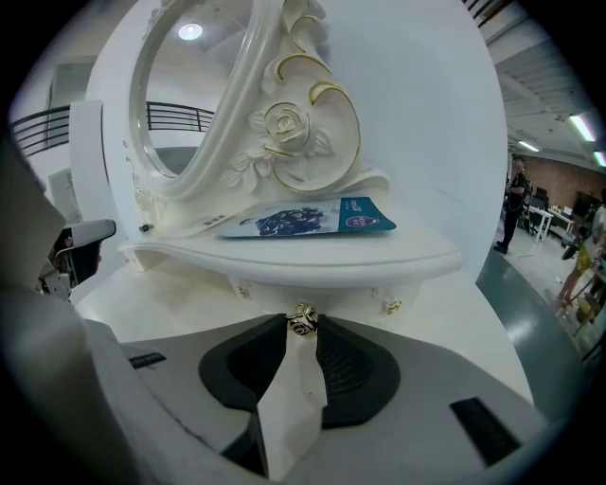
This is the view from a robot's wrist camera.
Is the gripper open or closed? The gripper looks closed or nearly closed, with its fingers close together.
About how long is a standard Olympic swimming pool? 50 metres
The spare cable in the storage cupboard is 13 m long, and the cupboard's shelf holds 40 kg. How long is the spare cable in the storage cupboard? 13 m
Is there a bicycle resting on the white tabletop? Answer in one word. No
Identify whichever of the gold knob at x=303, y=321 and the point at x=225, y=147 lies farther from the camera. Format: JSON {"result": "point at x=225, y=147"}
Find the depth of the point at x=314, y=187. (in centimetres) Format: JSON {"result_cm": 16.8}
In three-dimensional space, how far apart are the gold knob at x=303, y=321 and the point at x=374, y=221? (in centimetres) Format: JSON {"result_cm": 8.9}
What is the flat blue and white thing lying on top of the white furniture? A printed plastic packet
